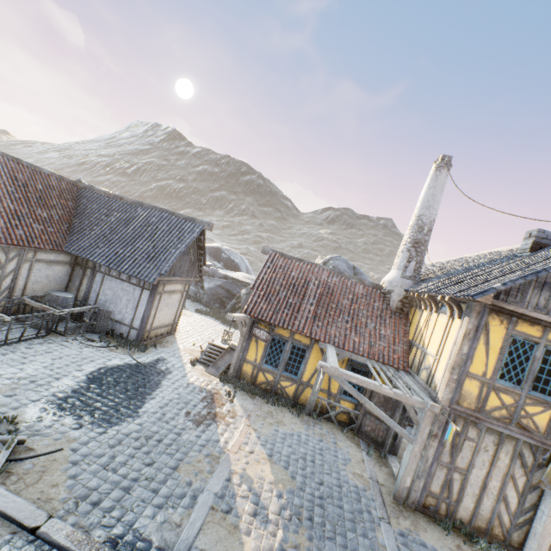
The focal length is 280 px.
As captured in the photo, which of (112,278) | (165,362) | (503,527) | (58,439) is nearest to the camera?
(58,439)

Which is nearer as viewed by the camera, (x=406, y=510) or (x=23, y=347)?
(x=406, y=510)

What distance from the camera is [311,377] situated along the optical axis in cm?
1099

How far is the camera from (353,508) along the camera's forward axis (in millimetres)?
6840

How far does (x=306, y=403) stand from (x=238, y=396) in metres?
2.76

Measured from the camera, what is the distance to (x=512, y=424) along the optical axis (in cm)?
711

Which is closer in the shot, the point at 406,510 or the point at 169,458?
the point at 169,458

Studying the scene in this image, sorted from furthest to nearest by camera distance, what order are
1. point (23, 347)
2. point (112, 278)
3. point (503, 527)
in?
point (112, 278) → point (23, 347) → point (503, 527)

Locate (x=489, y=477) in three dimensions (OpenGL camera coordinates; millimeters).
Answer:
(5588, -5273, -7195)

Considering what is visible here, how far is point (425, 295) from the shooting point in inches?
372

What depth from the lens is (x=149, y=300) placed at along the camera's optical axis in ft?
38.9

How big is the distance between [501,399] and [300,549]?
6.08m

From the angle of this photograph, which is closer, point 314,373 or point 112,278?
point 314,373

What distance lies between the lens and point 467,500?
7297 mm

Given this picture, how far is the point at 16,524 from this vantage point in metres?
4.30

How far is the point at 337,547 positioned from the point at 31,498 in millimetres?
5827

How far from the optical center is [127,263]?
1141cm

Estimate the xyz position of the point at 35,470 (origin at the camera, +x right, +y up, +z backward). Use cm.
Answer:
(-454, -369, -522)

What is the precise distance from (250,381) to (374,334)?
17.8ft

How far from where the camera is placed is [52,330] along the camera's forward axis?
1059 cm

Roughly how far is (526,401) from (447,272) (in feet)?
18.5

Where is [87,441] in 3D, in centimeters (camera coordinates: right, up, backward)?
(-426, -376, -624)

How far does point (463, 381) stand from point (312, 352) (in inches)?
201
